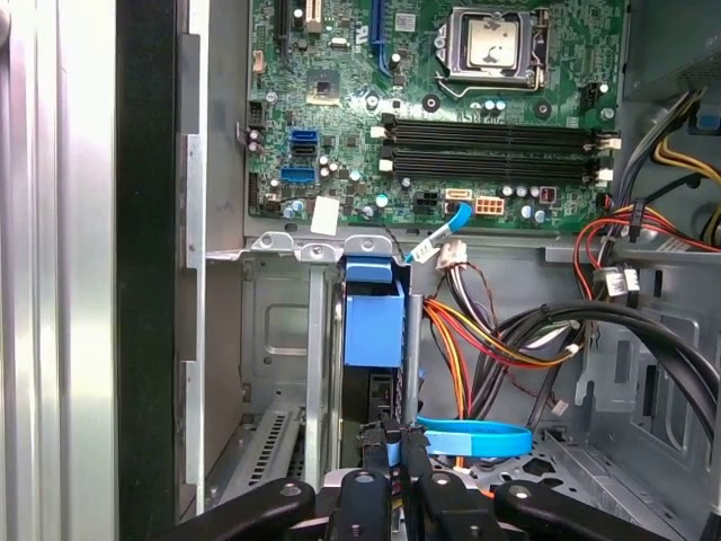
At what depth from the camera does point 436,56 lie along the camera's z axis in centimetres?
29.7

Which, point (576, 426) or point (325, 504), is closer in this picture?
point (325, 504)

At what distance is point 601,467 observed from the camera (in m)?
0.294

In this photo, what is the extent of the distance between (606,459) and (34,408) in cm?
41.4

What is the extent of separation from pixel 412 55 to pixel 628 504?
0.983 ft

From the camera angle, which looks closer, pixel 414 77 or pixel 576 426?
pixel 414 77

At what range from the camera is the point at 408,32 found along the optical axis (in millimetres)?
297

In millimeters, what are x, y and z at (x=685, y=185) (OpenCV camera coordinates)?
(235, -66, 318)

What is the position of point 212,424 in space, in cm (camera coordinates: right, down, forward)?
(-7.8, 7.9, 23.5)

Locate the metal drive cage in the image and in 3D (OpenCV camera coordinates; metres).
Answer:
[283, 338], at (-0.056, 0.046, 0.326)

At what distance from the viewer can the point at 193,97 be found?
0.486ft

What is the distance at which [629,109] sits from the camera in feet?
1.027

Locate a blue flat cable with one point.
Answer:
(473,436)

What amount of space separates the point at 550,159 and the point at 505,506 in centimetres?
25.1

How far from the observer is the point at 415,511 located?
0.114 m

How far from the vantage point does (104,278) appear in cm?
32.5

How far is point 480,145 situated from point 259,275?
0.178m

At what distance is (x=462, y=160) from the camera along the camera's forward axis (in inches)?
11.72

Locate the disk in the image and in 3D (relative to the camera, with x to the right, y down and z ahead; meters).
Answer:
[372, 322], at (0.005, 0.017, 0.167)

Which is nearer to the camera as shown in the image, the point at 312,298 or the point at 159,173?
the point at 159,173
